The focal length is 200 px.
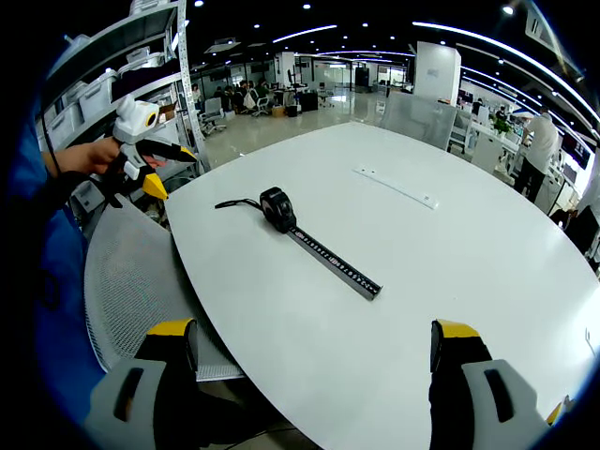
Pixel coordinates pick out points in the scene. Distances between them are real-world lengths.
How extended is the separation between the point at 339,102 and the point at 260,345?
6.010 m

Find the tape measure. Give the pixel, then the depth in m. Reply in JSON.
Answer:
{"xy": [277, 207], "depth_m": 0.405}

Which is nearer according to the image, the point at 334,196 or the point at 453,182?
the point at 334,196

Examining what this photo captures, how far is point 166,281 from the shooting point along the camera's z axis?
311 mm

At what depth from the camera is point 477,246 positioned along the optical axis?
370mm

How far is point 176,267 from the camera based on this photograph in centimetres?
39.5

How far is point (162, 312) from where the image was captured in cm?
23.4

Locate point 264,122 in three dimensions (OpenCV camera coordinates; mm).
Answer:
(-971, -2409, 3932)

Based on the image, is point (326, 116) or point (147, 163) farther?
point (326, 116)

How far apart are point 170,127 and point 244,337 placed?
54.49 inches

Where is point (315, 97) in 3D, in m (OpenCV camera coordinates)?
(0.190, -3.439, 4.381)

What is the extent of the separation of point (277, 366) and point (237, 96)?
19.894 ft

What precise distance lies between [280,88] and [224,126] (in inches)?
70.75

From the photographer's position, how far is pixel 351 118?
3.795m

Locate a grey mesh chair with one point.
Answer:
[132,282]

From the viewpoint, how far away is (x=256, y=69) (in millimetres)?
4598

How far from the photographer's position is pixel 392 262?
0.364 m

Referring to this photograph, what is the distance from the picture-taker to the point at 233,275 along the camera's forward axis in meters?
0.363

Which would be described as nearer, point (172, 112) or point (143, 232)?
point (143, 232)
